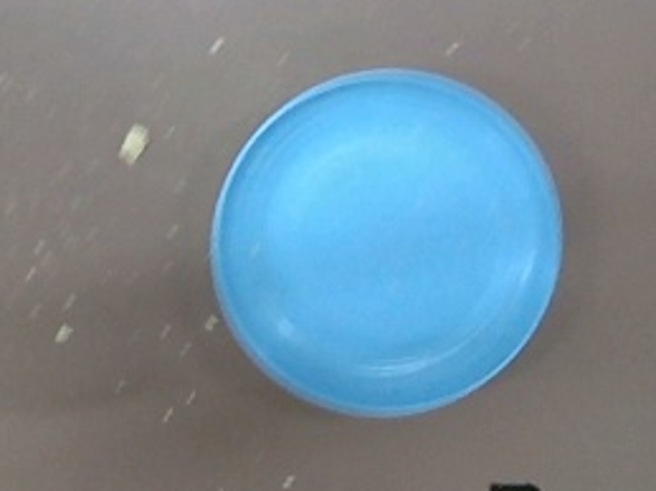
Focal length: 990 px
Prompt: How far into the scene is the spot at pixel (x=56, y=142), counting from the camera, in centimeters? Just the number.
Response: 56.9

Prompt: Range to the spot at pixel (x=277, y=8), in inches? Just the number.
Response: 22.1

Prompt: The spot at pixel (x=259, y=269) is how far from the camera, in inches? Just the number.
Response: 22.5

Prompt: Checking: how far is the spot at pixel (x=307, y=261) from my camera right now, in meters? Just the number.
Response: 0.585

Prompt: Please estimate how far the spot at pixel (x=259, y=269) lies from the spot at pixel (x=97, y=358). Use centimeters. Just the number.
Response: 11.6

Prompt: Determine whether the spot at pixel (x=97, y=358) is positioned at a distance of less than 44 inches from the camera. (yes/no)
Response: yes

